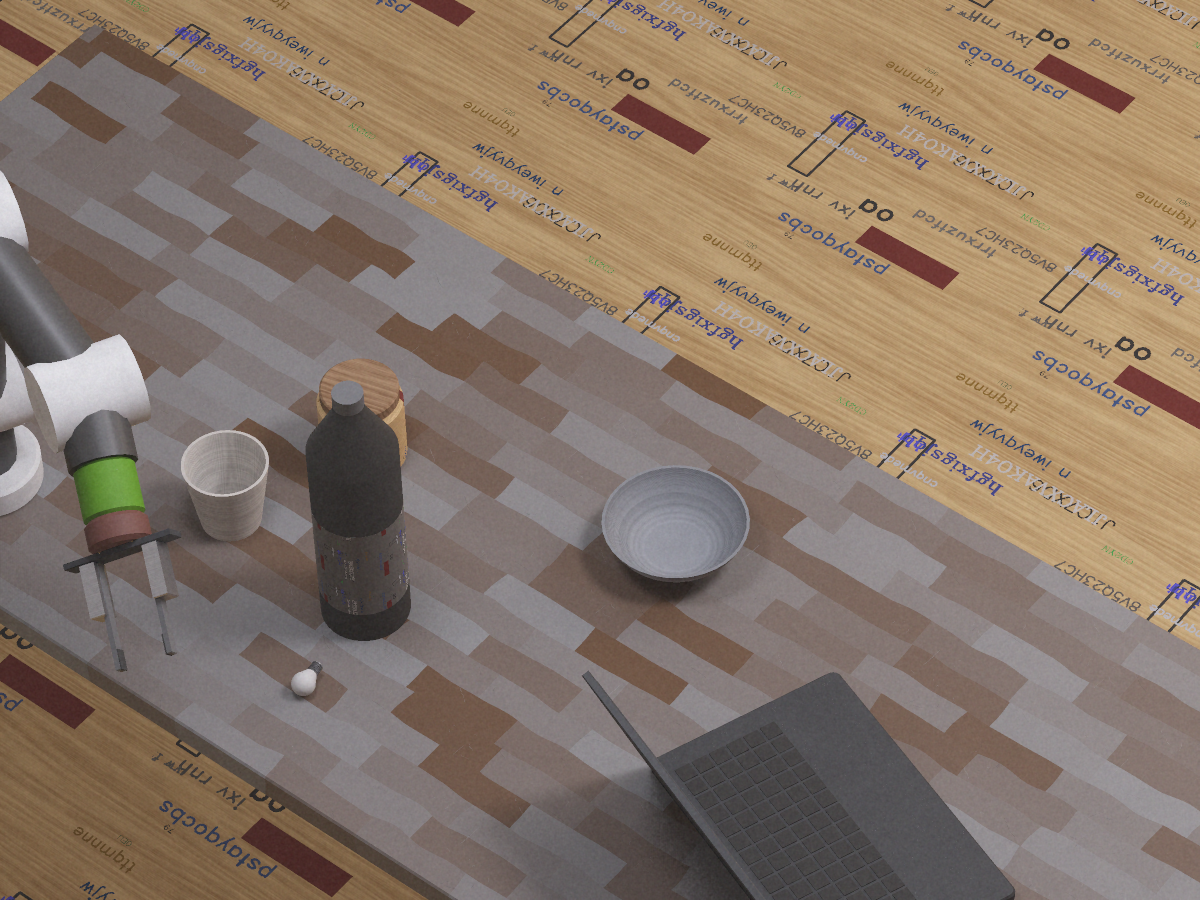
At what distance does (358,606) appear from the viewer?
179.95 inches

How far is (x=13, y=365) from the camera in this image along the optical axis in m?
4.638

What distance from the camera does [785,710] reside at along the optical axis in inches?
178.32

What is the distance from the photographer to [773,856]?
14.485 ft

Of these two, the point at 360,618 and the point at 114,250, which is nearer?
the point at 360,618

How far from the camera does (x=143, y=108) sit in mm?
5100

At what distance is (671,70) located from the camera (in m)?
6.148

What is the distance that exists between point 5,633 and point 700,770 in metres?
1.329

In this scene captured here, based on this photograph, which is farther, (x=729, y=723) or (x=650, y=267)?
(x=650, y=267)

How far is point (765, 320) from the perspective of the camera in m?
5.855

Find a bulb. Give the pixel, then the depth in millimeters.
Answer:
(306,679), 4552 millimeters

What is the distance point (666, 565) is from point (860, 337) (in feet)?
4.021

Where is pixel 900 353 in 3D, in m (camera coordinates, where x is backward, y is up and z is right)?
(-5.815, 0.118, 0.367)

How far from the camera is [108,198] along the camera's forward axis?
5012mm

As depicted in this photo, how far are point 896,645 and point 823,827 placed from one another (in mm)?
240

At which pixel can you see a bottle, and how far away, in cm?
(358, 519), 447.4 cm

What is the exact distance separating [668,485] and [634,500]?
3.8cm

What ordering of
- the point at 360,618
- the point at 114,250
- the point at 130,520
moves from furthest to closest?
the point at 114,250 → the point at 360,618 → the point at 130,520

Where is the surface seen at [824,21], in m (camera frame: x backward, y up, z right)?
(-6.203, 0.558, 0.292)
